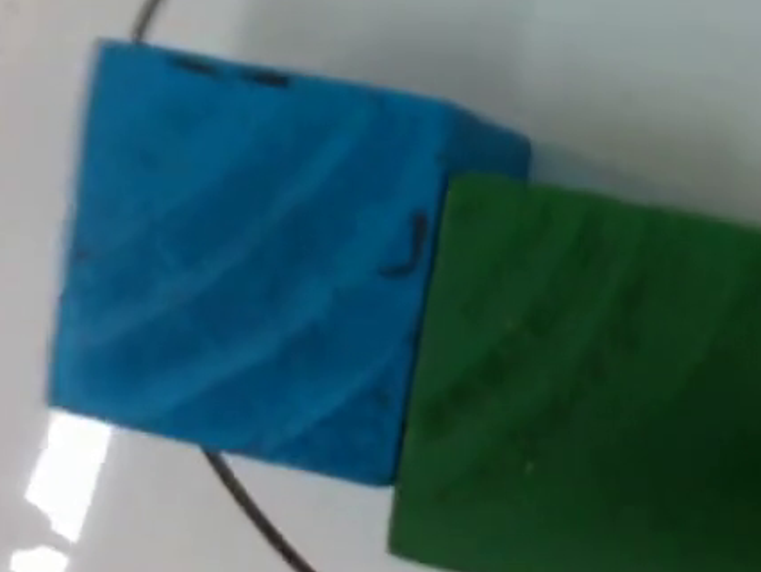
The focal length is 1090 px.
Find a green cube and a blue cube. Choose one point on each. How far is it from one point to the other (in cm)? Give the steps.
Green cube: at (624, 365), depth: about 12.7 cm
Blue cube: at (258, 210), depth: about 13.7 cm
Gap in the image plane: about 4.9 cm
Depth gap = 13.7 - 12.7 = 1.0 cm
Distance = sqrt(gap in the image plane^2 + depth gap^2) = sqrt(4.9^2 + 1.0^2) = 5.0 cm
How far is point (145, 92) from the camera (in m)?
0.140
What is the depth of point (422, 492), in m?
0.132
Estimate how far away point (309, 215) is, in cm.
13.6
